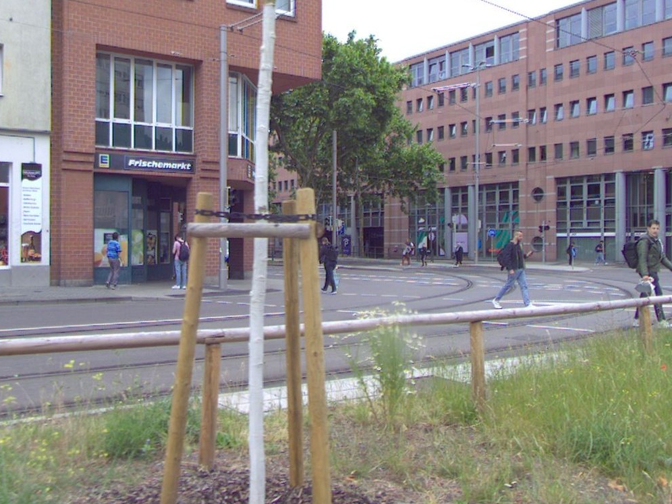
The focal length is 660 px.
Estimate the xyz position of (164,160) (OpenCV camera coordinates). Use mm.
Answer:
(-5709, -2931, 21544)

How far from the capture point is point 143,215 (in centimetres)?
2239

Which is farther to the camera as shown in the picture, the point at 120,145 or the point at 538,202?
the point at 538,202

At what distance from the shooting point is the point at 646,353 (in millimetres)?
5830

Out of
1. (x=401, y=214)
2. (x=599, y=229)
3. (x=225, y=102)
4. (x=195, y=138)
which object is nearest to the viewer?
(x=195, y=138)

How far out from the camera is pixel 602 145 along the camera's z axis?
62211mm

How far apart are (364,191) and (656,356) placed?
2361 inches

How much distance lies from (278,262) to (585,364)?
9.80ft

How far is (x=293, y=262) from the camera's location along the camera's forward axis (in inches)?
111

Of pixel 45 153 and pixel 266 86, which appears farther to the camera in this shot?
pixel 45 153

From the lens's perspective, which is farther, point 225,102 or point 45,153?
point 225,102

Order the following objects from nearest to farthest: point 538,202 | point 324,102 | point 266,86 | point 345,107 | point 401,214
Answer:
point 266,86, point 345,107, point 324,102, point 538,202, point 401,214

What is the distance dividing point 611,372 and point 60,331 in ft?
25.2

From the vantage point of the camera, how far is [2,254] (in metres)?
18.0

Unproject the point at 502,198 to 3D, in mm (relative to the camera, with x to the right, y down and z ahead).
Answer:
(14604, -4711, 63207)

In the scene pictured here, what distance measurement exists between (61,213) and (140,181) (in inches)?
144

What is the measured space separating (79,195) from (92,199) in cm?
434

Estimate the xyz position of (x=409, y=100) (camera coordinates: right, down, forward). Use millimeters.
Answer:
(7291, -15136, 71098)

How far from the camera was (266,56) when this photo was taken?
9.93ft

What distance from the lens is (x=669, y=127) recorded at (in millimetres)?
52169

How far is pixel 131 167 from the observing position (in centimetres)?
2082

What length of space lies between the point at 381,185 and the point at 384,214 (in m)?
11.5

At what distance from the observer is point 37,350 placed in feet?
26.7
